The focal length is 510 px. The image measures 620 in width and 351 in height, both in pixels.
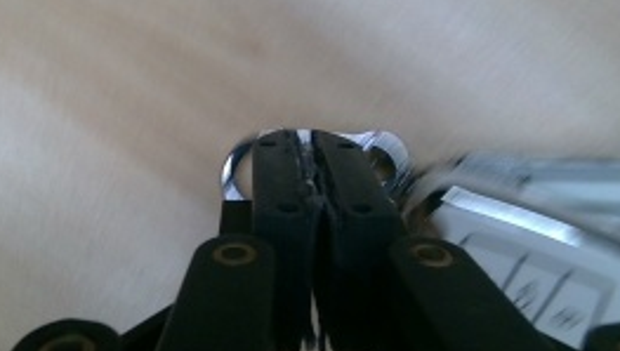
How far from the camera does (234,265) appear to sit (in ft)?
0.233

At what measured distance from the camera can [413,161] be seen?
5.44 inches

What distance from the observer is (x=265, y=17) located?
132 mm

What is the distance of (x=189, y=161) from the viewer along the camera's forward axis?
0.132 m

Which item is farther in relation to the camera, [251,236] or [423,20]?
[423,20]

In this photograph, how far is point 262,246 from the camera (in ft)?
0.250

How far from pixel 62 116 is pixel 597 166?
142 millimetres

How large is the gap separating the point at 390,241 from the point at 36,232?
9.7 centimetres

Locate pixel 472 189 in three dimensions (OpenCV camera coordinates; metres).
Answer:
(0.039, 0.003, 0.130)

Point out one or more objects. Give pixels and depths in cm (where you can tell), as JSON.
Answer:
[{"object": "black-and-silver car key fob", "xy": [538, 267], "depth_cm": 11.8}, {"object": "silver key ring", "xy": [243, 163]}]

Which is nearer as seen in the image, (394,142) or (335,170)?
(335,170)

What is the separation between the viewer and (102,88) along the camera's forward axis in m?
0.128

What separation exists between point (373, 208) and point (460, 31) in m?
0.077

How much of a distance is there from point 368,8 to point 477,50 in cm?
3.1

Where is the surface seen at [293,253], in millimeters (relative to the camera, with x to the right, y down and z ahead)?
(-3, 12, 82)

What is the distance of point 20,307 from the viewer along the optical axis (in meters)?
0.129

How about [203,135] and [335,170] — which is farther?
[203,135]

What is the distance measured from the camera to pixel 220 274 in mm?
69
